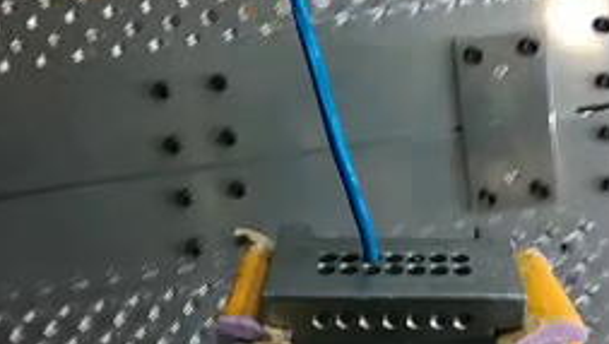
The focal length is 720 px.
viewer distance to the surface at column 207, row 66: 15.7 inches
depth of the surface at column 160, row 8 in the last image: 15.5 inches
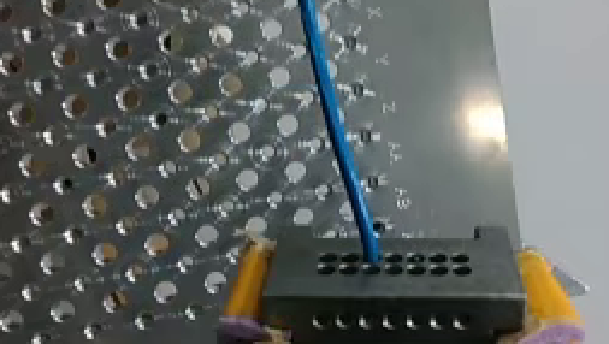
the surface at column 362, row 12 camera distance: 11.7 inches
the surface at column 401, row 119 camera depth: 11.9 inches
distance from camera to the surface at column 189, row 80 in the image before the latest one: 15.8 inches
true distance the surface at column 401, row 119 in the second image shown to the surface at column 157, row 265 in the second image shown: 4.6 inches
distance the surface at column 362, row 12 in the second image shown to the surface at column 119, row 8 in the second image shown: 3.8 inches
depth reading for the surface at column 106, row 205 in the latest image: 11.8 inches
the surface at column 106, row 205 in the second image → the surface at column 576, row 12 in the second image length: 8.8 inches
